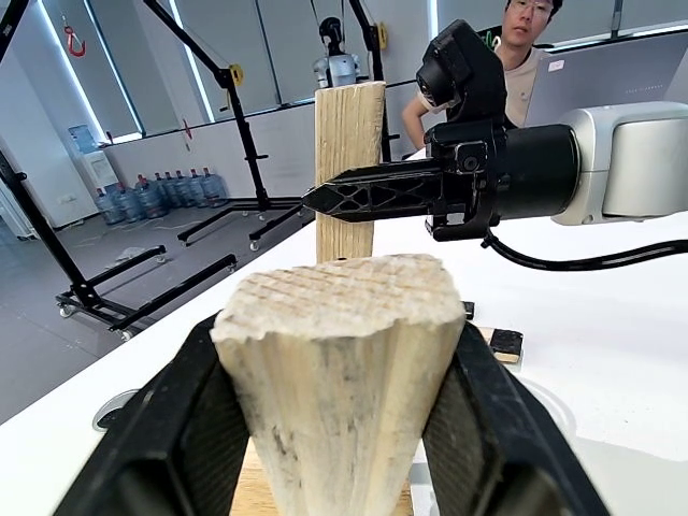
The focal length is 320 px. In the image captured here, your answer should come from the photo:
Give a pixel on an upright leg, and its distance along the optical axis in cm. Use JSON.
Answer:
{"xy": [335, 356], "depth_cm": 6.0}

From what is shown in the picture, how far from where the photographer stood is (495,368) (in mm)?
62

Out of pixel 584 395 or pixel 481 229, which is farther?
pixel 584 395

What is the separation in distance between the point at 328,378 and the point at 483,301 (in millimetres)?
376

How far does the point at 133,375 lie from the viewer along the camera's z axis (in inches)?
15.55

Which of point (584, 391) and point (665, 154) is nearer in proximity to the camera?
point (665, 154)

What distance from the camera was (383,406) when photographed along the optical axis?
0.068 meters

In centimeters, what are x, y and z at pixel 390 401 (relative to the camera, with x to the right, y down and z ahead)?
(0.9, 2.5, 6.7)

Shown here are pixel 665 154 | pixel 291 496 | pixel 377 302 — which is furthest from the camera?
pixel 665 154

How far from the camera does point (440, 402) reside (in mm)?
69

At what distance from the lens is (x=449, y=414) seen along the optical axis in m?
0.064

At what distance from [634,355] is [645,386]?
0.036 m

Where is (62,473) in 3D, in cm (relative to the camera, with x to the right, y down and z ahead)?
(-26.1, 17.9, 29.7)

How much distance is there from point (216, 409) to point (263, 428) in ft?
0.051

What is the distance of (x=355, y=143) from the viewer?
17.4 centimetres

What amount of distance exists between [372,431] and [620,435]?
0.913 feet

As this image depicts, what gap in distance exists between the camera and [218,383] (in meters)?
0.063

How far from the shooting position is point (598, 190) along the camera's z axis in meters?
0.164
